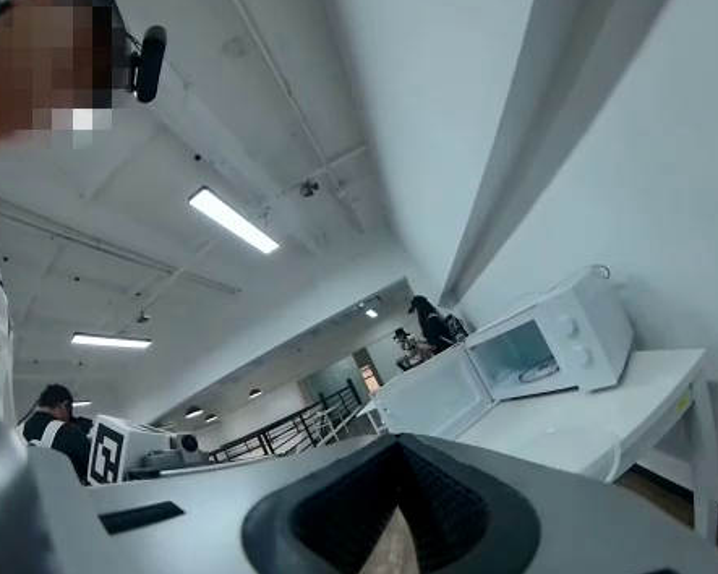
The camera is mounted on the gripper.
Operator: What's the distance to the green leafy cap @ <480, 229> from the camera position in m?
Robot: No green leafy cap in view.
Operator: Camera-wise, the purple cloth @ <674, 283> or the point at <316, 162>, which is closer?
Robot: Not visible.
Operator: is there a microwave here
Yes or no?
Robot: Yes.
